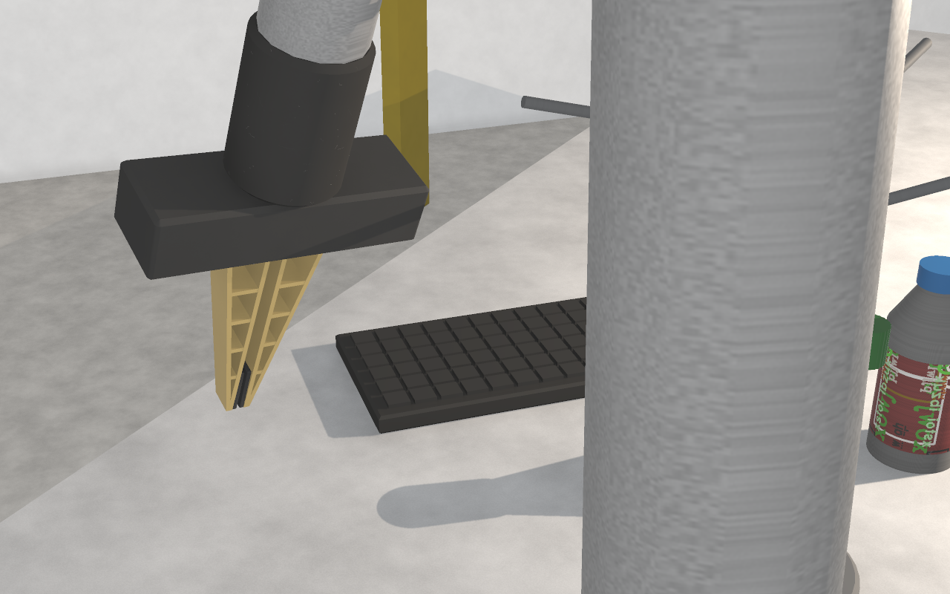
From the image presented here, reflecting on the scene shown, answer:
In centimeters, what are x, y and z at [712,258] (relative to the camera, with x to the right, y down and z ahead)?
(3.7, -0.6, 19.2)

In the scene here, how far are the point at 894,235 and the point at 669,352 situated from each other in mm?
1035

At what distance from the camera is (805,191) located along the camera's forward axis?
0.613ft

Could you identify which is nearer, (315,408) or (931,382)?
(931,382)

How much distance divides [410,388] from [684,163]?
2.299 feet

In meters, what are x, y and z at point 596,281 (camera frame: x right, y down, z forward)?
(0.021, -0.003, 0.212)

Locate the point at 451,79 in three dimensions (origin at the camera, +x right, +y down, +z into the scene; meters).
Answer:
(-0.063, -0.591, 3.379)

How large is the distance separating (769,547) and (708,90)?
80 millimetres

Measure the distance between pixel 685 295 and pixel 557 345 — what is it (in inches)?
29.13

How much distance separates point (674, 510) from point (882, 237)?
0.187 ft

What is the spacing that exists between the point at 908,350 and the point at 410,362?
0.344m

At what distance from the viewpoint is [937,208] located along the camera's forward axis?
1.230 m

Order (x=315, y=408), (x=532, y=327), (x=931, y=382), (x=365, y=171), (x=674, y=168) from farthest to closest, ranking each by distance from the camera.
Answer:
(x=532, y=327), (x=315, y=408), (x=931, y=382), (x=365, y=171), (x=674, y=168)

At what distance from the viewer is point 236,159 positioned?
1.836 feet

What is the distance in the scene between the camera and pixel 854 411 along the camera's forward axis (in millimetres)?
213

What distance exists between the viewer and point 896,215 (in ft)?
3.976

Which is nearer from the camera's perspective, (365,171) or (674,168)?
(674,168)

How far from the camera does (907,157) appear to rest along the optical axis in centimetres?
136.2

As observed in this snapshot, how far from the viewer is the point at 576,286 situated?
1067 millimetres

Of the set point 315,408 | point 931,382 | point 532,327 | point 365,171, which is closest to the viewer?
point 365,171

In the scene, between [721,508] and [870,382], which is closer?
[721,508]

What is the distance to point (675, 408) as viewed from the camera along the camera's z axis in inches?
8.02

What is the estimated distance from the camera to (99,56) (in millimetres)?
3030
